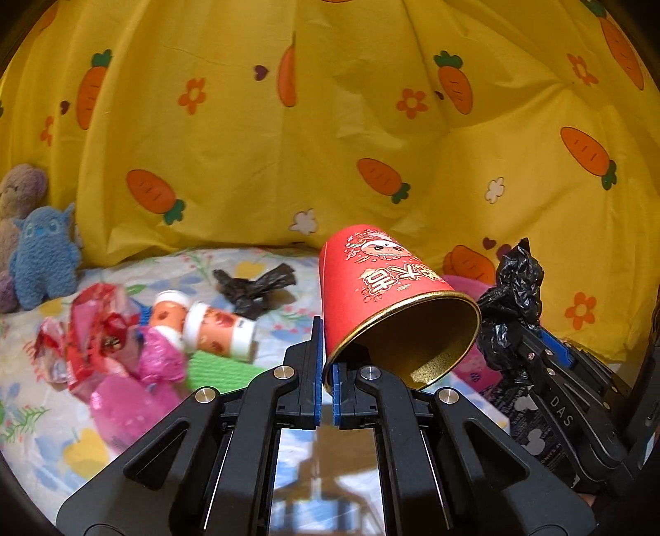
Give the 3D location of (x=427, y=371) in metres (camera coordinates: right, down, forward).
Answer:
(0.055, 0.059, 0.121)

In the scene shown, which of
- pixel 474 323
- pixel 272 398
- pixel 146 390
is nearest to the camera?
pixel 272 398

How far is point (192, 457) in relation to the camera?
0.04m

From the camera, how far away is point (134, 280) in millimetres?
389

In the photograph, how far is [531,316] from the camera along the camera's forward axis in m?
0.14

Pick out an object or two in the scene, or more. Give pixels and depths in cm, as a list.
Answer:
- green mat (222, 367): 24.5 cm
- red paper cup (383, 296): 8.9 cm
- yellow carrot-print curtain (330, 123): 53.4 cm

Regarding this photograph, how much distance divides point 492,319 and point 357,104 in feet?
1.88

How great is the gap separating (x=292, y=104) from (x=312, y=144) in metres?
0.11

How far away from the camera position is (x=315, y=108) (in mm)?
481

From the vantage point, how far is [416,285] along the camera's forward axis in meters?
0.09

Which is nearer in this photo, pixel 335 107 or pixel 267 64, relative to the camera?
pixel 267 64

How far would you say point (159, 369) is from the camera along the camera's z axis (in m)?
0.19

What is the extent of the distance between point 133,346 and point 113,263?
0.32 meters

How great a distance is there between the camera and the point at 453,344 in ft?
0.38

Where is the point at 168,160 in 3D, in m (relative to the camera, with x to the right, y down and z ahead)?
(-0.337, -0.220, 0.427)

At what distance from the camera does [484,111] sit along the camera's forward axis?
44.4 centimetres

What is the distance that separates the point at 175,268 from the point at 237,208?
0.598 ft

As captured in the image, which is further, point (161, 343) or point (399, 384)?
point (161, 343)
